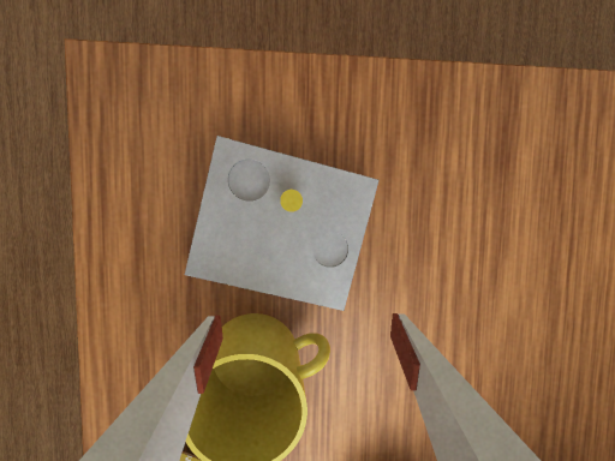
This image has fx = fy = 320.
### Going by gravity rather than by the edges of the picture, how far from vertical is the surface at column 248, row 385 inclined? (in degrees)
around 90 degrees

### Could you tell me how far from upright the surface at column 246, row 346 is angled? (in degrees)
around 1 degree

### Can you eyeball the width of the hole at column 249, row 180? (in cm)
around 3.6 cm

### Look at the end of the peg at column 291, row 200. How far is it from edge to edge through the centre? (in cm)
around 1.9 cm

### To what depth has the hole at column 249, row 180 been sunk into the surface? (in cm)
around 0.5 cm

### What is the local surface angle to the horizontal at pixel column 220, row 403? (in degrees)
around 89 degrees

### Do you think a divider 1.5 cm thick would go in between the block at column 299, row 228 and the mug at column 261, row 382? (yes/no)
yes

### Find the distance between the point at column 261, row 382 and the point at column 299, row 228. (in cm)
around 16.6 cm

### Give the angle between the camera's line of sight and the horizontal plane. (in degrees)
around 83 degrees

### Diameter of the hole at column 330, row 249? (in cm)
around 3.3 cm

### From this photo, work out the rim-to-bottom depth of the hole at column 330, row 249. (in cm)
around 0.4 cm

